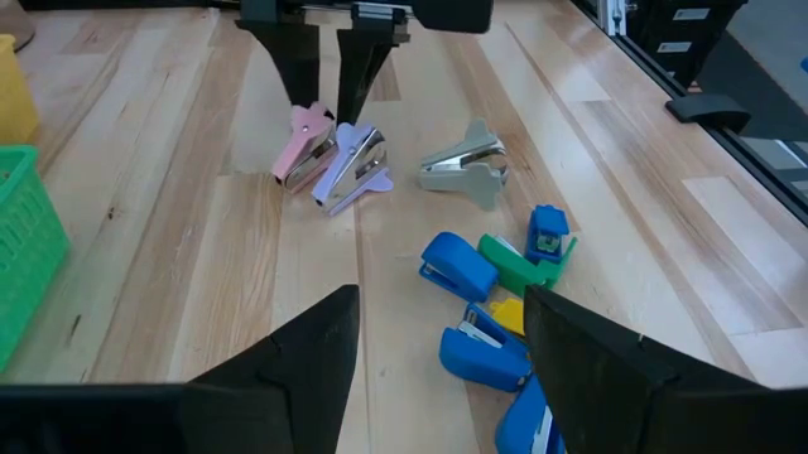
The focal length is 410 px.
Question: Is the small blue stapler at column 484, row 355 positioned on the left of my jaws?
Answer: nope

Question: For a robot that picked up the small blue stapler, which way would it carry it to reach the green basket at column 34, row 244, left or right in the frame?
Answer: left

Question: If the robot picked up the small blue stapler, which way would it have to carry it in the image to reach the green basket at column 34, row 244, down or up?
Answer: up

